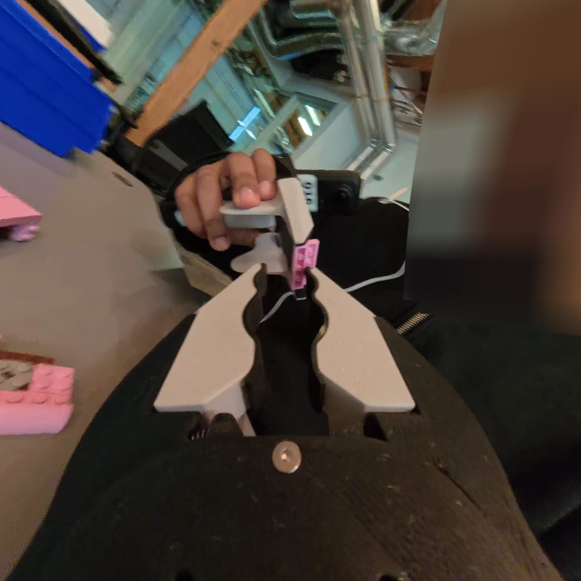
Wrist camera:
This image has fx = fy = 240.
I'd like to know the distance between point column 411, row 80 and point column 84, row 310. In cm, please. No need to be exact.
385
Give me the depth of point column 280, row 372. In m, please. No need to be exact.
0.26
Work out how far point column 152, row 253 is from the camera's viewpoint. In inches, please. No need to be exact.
13
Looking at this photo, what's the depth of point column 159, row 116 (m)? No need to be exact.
2.21
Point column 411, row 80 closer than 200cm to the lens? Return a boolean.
False
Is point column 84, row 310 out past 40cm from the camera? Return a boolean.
False
